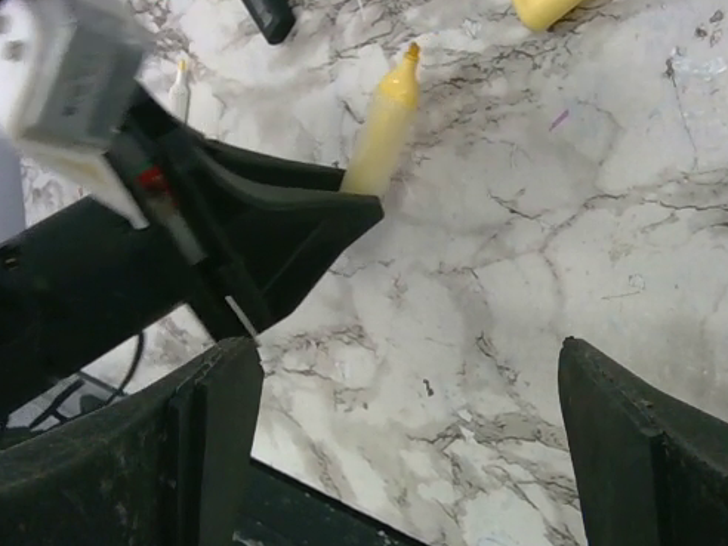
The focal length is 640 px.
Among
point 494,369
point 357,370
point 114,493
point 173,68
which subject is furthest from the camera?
point 173,68

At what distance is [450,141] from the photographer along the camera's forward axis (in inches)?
12.33

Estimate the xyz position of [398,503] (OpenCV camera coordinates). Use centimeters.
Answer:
(2.1, 13.3, 37.2)

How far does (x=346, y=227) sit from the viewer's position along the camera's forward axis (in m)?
0.307

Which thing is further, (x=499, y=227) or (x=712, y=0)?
(x=499, y=227)

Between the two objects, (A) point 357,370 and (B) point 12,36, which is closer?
(B) point 12,36

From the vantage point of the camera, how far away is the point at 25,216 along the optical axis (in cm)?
75.0

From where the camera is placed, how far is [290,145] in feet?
1.317

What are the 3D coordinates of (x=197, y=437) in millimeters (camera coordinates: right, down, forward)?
(-28, 28, 112)

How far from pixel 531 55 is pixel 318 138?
0.147m

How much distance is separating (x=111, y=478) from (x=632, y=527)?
2.84 inches

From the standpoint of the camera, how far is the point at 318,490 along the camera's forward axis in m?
0.428

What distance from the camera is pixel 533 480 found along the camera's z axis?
0.992 feet

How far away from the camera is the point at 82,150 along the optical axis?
0.196 meters

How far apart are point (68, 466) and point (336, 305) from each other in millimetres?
311

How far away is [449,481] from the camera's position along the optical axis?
1.121 feet

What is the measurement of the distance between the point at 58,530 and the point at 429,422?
0.286 metres

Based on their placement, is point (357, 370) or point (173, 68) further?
point (173, 68)

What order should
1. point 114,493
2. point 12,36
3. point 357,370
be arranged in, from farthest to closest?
1. point 357,370
2. point 12,36
3. point 114,493

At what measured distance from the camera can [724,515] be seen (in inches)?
2.39

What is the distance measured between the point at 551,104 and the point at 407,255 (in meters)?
0.112

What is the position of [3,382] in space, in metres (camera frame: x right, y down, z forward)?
(-0.127, 0.039, 0.240)

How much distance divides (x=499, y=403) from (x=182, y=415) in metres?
0.230
